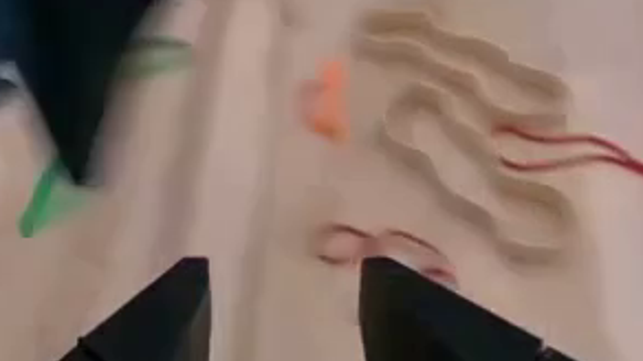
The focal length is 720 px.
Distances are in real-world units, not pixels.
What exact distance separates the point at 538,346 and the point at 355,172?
0.39 m

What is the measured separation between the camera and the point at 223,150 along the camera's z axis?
0.48 meters

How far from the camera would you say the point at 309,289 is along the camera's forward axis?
16.30 inches

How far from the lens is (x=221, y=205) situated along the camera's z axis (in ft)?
1.48

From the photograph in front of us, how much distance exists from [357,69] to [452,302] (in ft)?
1.44

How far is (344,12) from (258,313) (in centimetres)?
26.3

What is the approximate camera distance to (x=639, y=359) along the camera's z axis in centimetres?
38.8

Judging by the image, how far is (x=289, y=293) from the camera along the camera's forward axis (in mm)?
413

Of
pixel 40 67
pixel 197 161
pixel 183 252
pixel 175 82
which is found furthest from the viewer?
pixel 175 82

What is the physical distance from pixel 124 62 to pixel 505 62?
0.36 meters

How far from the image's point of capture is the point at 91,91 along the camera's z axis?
0.656 ft

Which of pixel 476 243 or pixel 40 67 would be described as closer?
pixel 40 67

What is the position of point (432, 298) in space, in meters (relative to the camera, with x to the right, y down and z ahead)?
(0.013, 0.014, 0.092)

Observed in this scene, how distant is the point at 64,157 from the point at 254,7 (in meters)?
0.38

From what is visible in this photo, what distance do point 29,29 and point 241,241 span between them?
0.26 metres

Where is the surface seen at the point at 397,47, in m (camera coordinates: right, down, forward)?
(0.052, -0.096, 0.526)

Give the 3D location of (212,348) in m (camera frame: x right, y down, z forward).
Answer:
(-0.062, 0.093, 0.393)

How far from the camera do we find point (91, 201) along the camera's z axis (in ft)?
1.49

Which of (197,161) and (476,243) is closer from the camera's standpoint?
(476,243)

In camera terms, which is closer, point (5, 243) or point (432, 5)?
point (5, 243)

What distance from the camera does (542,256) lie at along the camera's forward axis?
423 millimetres

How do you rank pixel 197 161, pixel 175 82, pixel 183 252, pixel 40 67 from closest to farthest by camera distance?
pixel 40 67
pixel 183 252
pixel 197 161
pixel 175 82

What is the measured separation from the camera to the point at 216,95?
1.675ft
